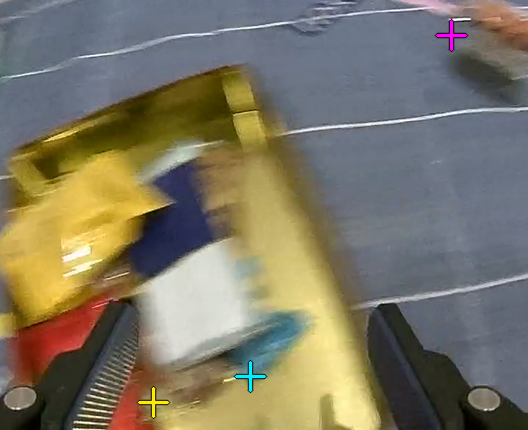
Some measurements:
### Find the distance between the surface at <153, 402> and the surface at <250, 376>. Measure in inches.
2.2 in.

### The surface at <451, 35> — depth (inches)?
13.3 in.

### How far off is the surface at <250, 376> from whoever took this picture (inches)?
9.1 in.

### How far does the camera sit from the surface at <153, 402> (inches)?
9.1 in.

